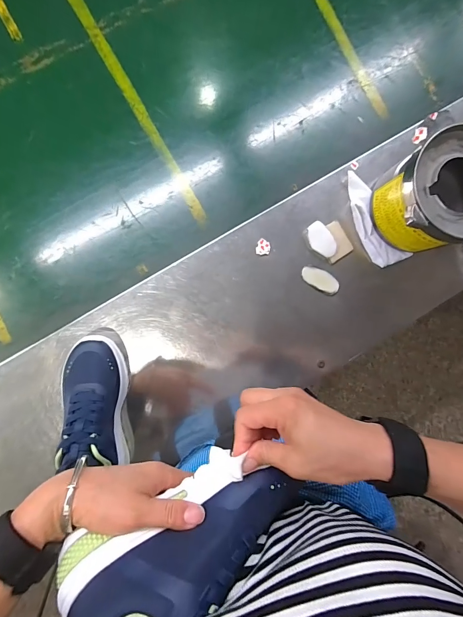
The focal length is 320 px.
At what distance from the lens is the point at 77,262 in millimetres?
479

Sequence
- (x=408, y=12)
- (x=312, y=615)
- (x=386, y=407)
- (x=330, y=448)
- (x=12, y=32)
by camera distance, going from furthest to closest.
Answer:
(x=386, y=407)
(x=408, y=12)
(x=12, y=32)
(x=330, y=448)
(x=312, y=615)

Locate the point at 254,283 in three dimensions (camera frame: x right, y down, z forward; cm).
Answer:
(3.5, -3.8, 48.5)

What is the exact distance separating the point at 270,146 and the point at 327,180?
0.361ft

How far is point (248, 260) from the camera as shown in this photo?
0.484 m

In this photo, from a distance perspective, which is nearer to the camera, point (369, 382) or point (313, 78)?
point (313, 78)

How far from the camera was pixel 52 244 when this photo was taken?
0.482 m

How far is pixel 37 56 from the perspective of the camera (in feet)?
1.589

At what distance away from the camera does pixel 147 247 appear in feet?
1.632

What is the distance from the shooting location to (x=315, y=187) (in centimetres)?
49.0

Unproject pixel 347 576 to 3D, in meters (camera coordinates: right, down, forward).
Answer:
(0.069, 0.159, 0.189)

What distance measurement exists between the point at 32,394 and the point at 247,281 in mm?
357

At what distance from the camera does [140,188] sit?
0.497 metres

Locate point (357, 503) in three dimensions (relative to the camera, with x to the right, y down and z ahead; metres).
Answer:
(0.141, 0.219, 0.357)

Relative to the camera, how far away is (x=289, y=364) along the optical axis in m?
0.495

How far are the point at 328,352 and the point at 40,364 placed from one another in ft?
1.414

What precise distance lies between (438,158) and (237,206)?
0.906 feet

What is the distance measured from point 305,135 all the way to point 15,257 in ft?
1.626

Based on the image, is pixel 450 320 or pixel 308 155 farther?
pixel 450 320

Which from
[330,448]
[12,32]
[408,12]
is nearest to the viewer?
[330,448]

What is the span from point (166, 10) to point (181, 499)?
66.9cm

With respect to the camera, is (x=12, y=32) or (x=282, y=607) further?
(x=12, y=32)

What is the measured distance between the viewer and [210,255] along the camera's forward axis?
479 mm
